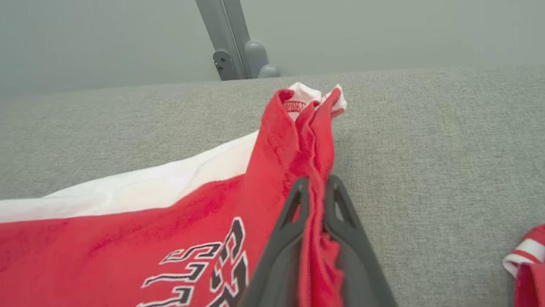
The distance separating the garment near column 106, row 256 and the spot at pixel column 226, row 105 is roughly 14.2 centimeters.
The camera is separated from the garment near column 106, row 256 by 16.2 centimeters.
Compared with the spot at pixel column 389, row 145, the spot at pixel column 226, row 105 is farther from the lens by 6.2 centimeters.
The range from the camera to the spot at pixel column 407, row 246 is 14.5 centimeters.
Depth comparison of the spot at pixel column 13, row 207 and the spot at pixel column 94, row 144: the farther is the spot at pixel column 94, row 144.
